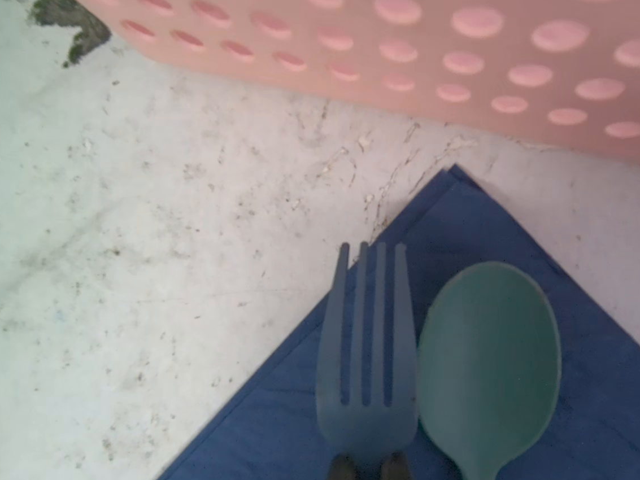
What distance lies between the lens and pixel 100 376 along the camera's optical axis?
133mm

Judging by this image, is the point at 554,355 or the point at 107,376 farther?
the point at 107,376

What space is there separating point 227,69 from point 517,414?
12.8 cm

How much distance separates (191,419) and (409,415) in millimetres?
77

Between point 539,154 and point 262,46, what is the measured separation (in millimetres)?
87

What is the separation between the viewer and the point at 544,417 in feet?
0.314

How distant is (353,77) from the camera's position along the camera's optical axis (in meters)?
0.107

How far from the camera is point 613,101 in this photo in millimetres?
78

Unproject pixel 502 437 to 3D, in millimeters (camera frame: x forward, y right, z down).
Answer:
(98, 51, 51)

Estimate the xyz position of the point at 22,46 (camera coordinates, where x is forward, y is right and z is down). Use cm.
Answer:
(15.3, -10.5, -6.5)

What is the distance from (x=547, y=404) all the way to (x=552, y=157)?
0.070 metres

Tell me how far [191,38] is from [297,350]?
0.089 meters

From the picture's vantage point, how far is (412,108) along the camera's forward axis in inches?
4.52

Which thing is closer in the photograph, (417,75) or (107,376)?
(417,75)

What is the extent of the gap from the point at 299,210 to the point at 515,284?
0.227ft

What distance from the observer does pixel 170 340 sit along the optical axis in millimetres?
130

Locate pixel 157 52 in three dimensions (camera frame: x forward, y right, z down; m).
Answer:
(0.128, -0.049, -0.054)

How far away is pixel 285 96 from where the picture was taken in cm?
13.2

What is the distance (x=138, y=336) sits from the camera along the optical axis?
13.2 cm

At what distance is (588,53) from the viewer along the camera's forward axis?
6.6 centimetres

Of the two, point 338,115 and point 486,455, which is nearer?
point 486,455
